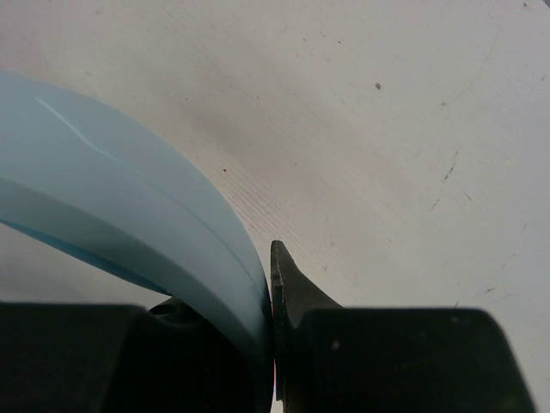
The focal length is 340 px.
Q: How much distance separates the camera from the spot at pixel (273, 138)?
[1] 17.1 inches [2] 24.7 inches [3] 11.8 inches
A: 3
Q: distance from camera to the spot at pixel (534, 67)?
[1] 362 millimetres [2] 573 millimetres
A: 1
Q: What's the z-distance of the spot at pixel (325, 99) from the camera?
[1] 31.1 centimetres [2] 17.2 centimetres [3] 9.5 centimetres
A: 1
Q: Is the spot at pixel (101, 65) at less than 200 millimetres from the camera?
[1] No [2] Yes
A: 1
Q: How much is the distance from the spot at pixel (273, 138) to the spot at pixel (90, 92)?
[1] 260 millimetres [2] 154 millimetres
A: 2
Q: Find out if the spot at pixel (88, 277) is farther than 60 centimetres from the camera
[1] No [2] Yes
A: 1
